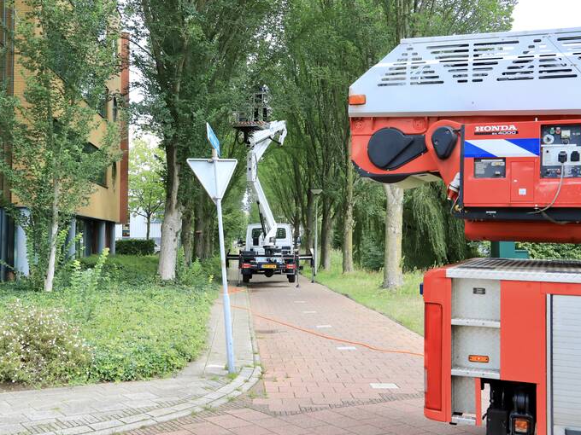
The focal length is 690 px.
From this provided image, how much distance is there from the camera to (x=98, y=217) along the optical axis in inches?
1277

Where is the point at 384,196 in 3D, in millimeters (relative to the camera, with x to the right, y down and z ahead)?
(3695, -833, 27686)

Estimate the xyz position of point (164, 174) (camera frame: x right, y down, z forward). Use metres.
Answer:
(-4.36, -1.49, 23.81)

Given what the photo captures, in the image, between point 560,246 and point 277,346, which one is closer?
point 277,346

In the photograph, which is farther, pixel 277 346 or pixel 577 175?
pixel 277 346

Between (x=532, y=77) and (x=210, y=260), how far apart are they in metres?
32.5

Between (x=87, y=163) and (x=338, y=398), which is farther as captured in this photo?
(x=87, y=163)

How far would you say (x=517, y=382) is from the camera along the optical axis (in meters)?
4.75

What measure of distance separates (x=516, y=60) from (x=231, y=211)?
44.9 meters

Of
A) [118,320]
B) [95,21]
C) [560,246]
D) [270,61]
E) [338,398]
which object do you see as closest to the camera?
[338,398]

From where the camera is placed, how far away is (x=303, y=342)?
1185 centimetres

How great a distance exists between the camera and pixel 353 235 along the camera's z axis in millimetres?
35949

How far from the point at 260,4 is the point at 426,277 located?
774 inches

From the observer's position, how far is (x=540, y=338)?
4613mm

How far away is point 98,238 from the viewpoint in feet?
121

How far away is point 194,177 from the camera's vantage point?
70.8 feet

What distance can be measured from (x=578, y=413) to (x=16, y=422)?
179 inches

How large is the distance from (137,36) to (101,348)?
1389 cm

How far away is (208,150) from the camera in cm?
2122

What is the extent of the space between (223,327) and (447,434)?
7.28m

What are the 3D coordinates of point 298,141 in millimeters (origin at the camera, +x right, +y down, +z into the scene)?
(399, -3855, 34971)

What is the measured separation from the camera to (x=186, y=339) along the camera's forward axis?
9.30 m

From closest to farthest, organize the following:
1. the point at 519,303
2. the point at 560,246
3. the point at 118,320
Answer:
the point at 519,303 < the point at 118,320 < the point at 560,246
